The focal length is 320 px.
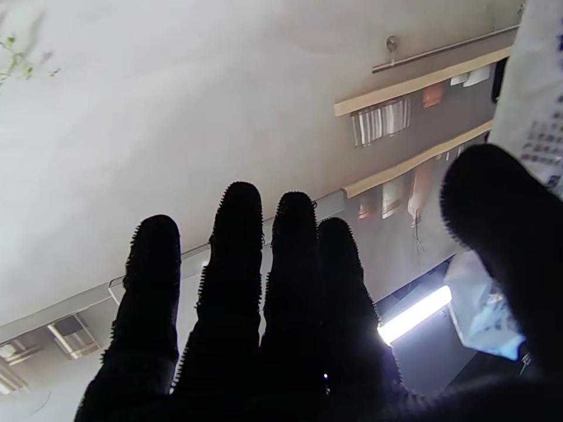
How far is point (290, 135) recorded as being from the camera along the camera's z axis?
2.153 feet

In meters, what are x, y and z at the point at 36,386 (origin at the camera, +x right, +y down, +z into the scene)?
(-0.492, 0.353, 0.649)

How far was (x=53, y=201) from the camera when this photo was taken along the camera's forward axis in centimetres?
53.9

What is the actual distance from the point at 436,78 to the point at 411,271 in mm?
573

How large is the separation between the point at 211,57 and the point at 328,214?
1.366ft

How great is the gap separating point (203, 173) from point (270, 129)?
0.515 feet

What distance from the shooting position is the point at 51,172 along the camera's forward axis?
52.1cm

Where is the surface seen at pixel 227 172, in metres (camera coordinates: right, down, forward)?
(-0.107, -0.077, 0.637)

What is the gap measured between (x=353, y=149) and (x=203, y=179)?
1.129 feet

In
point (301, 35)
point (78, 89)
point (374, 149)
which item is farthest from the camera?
point (374, 149)

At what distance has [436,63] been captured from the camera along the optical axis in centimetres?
73.1

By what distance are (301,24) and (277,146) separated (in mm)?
226

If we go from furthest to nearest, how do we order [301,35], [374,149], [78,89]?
[374,149] > [301,35] > [78,89]

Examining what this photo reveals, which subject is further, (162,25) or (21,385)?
(21,385)

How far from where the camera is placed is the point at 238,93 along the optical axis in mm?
587

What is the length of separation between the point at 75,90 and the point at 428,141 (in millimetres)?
761

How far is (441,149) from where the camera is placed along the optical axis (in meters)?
0.831

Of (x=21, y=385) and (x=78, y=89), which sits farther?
(x=21, y=385)

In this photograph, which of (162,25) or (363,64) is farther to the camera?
(363,64)

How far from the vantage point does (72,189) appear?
21.40 inches

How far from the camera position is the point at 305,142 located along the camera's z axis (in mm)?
675

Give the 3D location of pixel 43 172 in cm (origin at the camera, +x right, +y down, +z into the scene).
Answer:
(-37.8, -6.1, 51.6)

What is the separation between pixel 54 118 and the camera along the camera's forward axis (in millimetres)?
492
